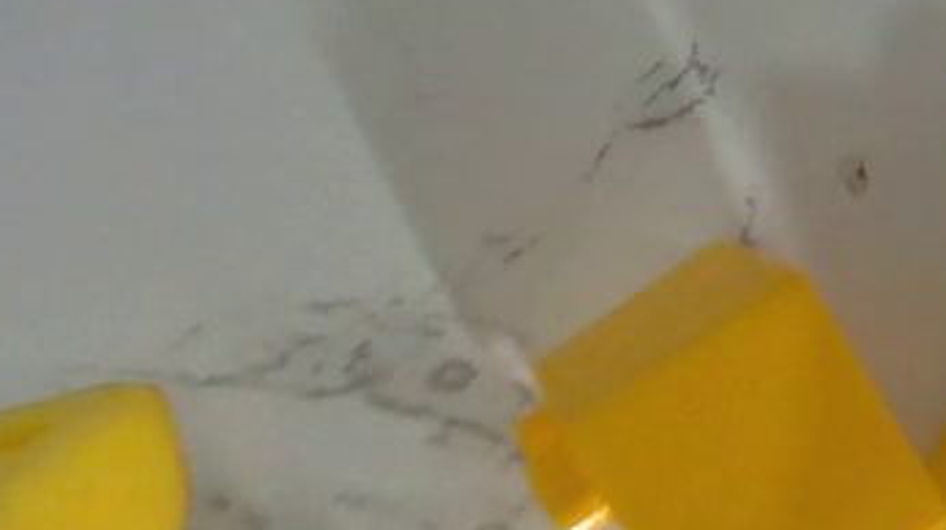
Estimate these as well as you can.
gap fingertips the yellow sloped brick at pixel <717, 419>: 1.2 cm
